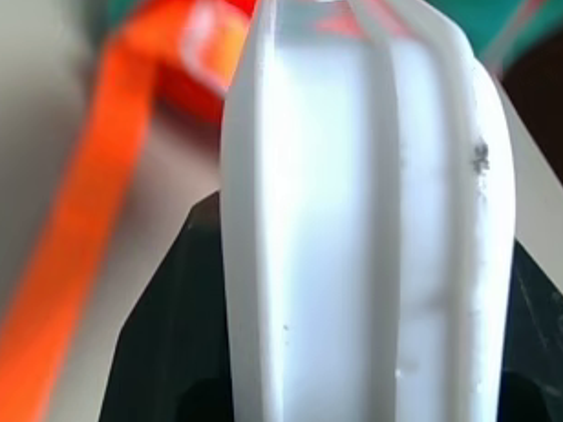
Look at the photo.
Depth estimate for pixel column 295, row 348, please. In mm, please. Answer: 69 mm
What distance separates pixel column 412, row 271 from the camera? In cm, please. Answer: 6.6 cm
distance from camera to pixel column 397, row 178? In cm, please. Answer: 6.4 cm
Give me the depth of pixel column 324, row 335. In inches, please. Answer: 2.7 in
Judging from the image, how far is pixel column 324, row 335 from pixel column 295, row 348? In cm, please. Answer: 0.3 cm
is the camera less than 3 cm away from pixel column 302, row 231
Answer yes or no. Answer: no
